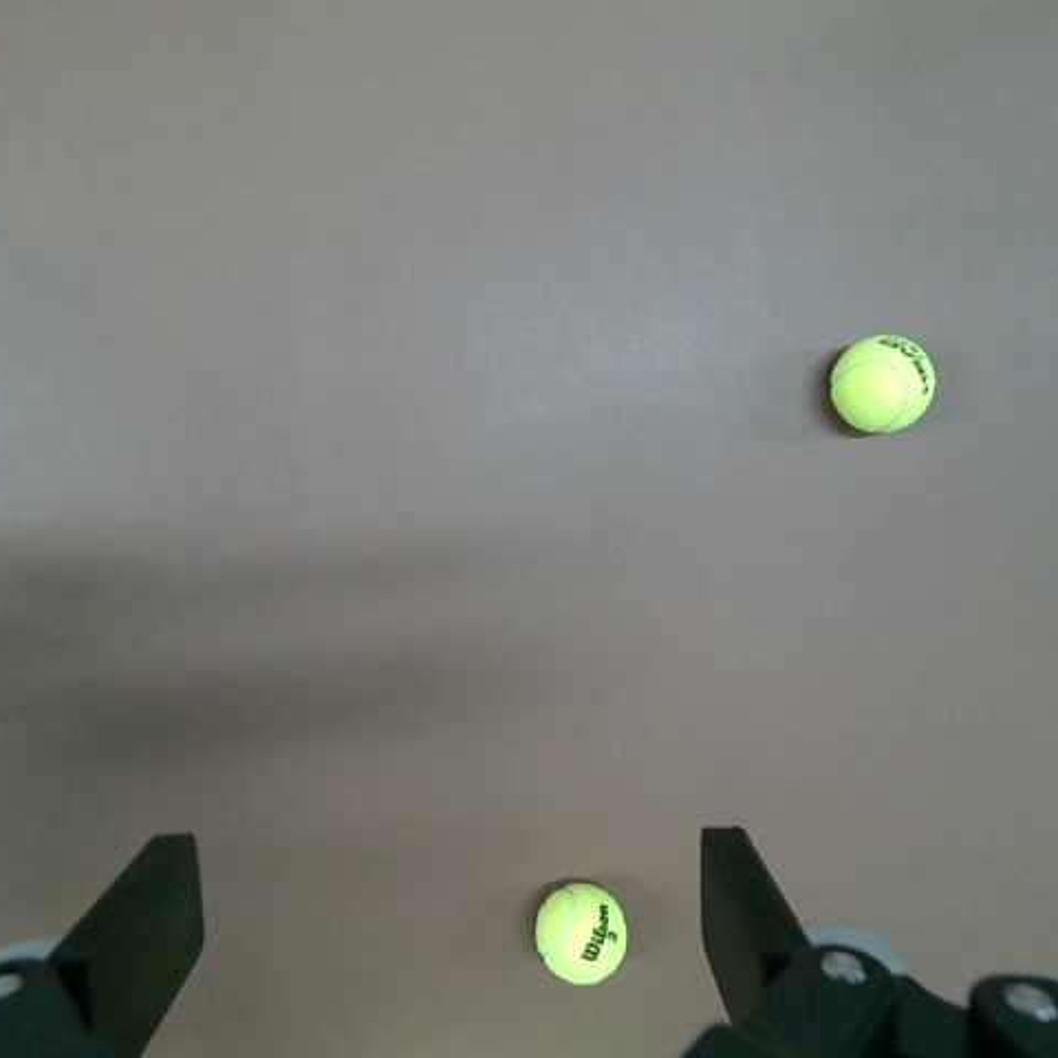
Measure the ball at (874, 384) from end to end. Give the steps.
Physical span ≈ 6.5 cm
Edge pixels: (832, 384), (935, 384)
Span in the image = 935 − 832 = 103 px
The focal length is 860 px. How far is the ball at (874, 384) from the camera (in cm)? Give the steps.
Distance from the camera = focal length × physical span / span in the image = 860 × 6.5 / 103 = 54.3 cm
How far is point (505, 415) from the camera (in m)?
0.621
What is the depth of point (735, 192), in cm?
60.0
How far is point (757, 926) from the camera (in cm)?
11.7
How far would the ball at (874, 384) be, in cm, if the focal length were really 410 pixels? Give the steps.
Distance from the camera = focal length × physical span / span in the image = 410 × 6.5 / 103 = 25.9 cm
